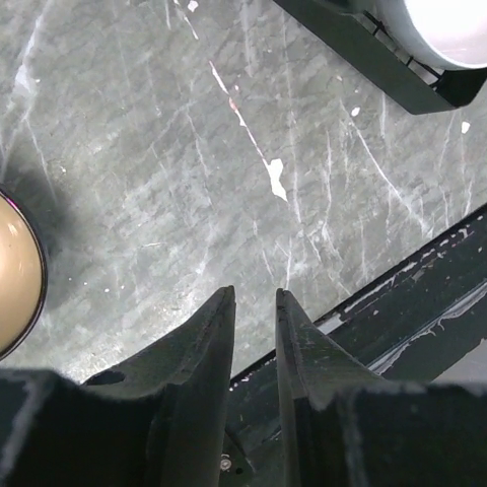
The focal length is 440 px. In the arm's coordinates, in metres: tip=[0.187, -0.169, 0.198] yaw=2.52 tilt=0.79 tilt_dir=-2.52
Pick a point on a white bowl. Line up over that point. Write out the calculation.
White bowl: pixel (461, 35)
Where the gripper would land: (188, 232)
Gap right in the image ≈ 0.163 m
Gap up in the image ≈ 0.133 m
Image right, in the arm's axes = (cos(yaw), sin(yaw)) = (cos(2.52), sin(2.52)) = (-0.813, 0.582)
Image up, in the arm's axes = (-sin(yaw), cos(yaw)) = (-0.582, -0.813)
Move = gap right × image right + gap up × image up = 0.163 × (-0.813, 0.582) + 0.133 × (-0.582, -0.813) = (-0.210, -0.013) m
Goal = tip + move = (0.187, -0.169) + (-0.210, -0.013) = (-0.023, -0.182) m
Length of the move = √((-0.210)² + (-0.013)²) = 0.210 m
Lined up before the move (within 0.02 m)? 0.210 ≥ 0.02, so no
